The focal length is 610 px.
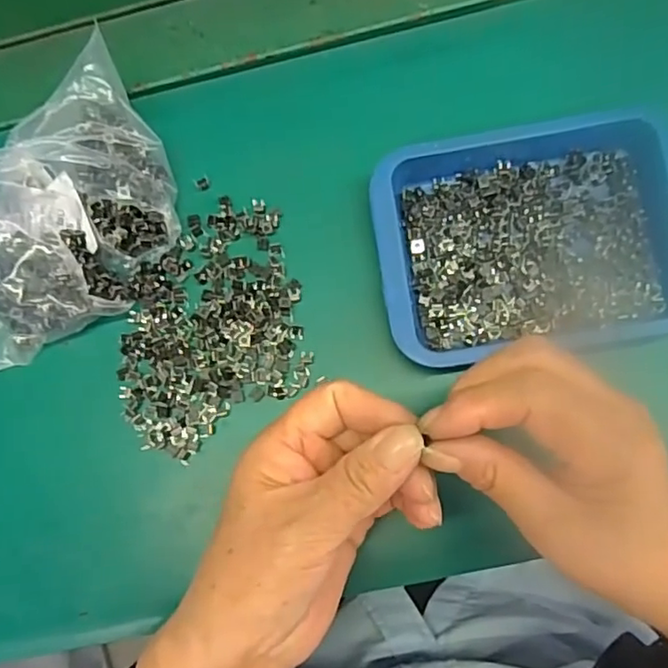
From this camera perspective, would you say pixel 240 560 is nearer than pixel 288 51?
Yes

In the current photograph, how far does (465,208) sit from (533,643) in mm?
274

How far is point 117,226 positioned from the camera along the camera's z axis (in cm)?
34.2

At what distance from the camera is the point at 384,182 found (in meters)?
0.328

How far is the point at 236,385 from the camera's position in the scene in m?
0.333

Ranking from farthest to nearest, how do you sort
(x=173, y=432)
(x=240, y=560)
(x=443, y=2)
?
1. (x=443, y=2)
2. (x=173, y=432)
3. (x=240, y=560)

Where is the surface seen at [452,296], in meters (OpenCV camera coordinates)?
(0.063, -0.019, 0.328)

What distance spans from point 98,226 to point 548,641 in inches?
14.59

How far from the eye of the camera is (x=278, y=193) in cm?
35.7

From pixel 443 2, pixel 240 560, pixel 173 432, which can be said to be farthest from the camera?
pixel 443 2

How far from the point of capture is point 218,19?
37.5 cm

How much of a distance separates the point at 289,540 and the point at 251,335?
5.68 inches

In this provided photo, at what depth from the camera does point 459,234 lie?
334 mm

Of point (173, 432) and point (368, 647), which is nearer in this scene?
point (173, 432)

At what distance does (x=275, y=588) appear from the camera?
0.688 ft

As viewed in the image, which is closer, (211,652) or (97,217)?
(211,652)

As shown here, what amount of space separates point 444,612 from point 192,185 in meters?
0.322

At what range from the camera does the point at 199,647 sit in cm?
21.9

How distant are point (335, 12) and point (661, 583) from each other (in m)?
0.335

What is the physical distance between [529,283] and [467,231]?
1.69 inches

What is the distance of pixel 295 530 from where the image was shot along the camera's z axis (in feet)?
0.708

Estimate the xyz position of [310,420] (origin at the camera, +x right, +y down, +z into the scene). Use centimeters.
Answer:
(-0.9, 3.5, 23.9)

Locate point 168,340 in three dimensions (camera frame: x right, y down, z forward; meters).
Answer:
(-0.092, 0.004, 0.339)
